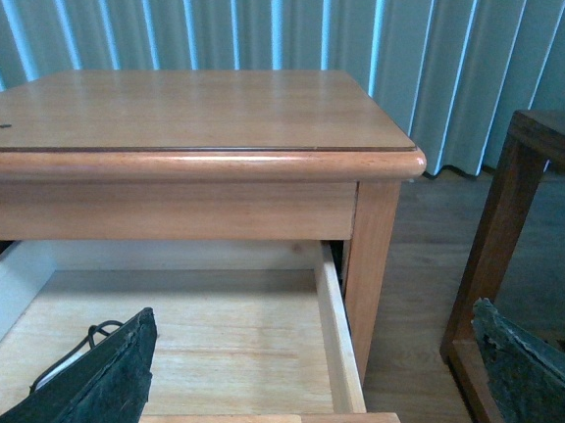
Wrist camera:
How far must the arm move sideways so the gripper is aligned with the drawer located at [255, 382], in cm? Spell it out.
Left: three centimetres.

How far above or below the gripper's pointing line does the drawer sit in the in-hand camera, in cm? Spell it out.
Down: twenty-four centimetres.

What's the forward offset of the drawer from the fingertips along the tool axis, in cm? Spell it out.
Seventeen centimetres.

